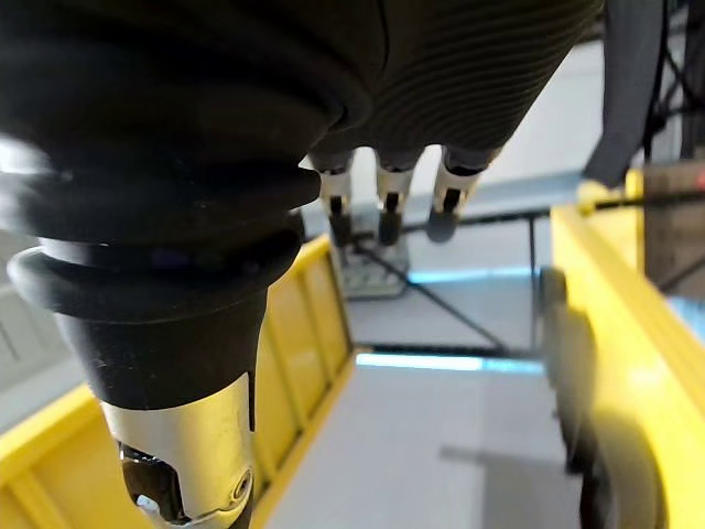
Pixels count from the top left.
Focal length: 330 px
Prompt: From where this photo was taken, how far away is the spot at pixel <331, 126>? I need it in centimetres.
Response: It's 6.7 cm away.

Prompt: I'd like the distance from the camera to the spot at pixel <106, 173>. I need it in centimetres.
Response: Around 4.5 cm.

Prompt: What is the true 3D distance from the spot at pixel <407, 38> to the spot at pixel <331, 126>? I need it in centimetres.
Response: Close to 2.0 cm.

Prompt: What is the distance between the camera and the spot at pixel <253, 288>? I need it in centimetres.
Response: 6.1 cm from the camera.

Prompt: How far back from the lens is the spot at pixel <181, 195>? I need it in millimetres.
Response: Looks like 47 mm.

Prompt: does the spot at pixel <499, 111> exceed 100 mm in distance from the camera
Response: No.

